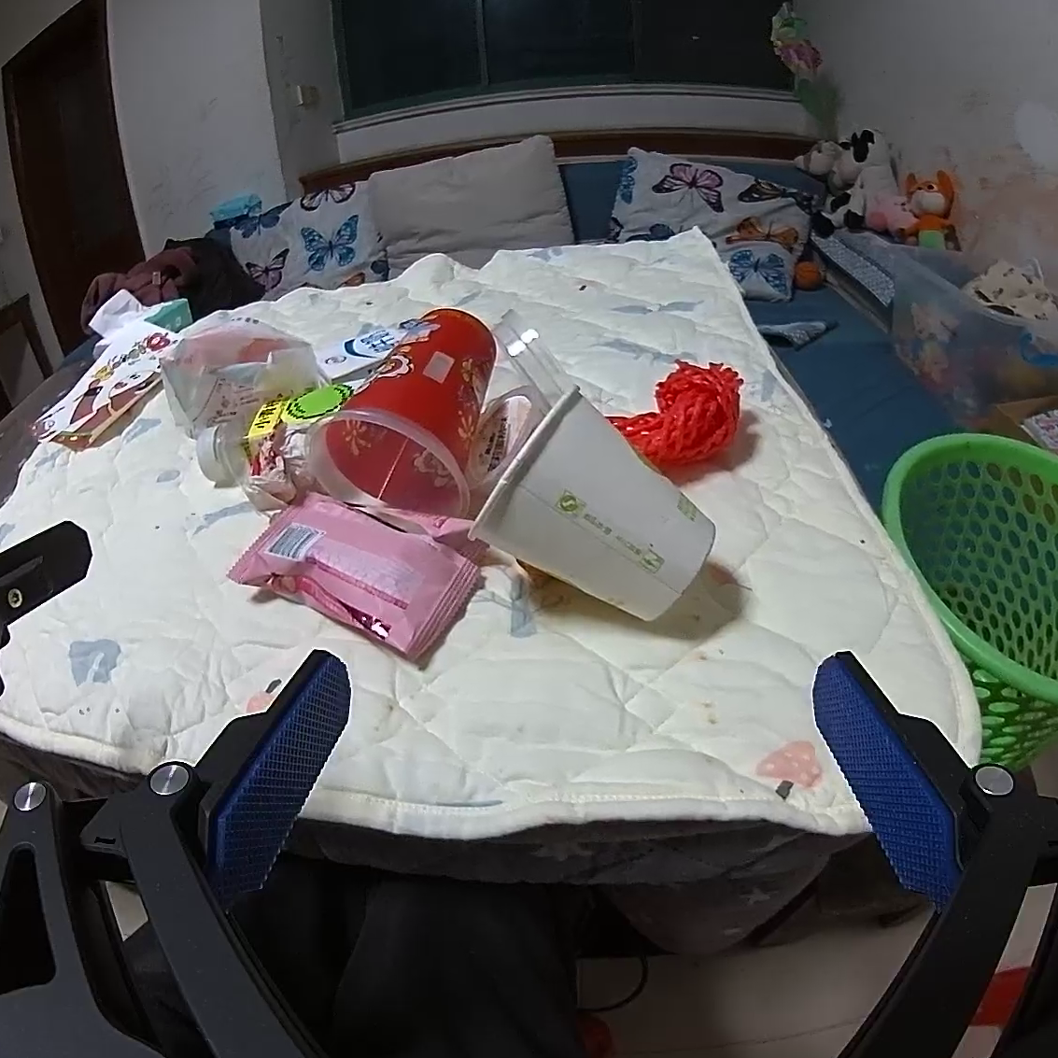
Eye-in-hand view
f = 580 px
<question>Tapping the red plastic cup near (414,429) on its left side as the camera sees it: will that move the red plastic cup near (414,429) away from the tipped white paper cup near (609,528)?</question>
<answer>no</answer>
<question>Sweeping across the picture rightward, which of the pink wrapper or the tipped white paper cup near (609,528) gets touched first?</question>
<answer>the pink wrapper</answer>
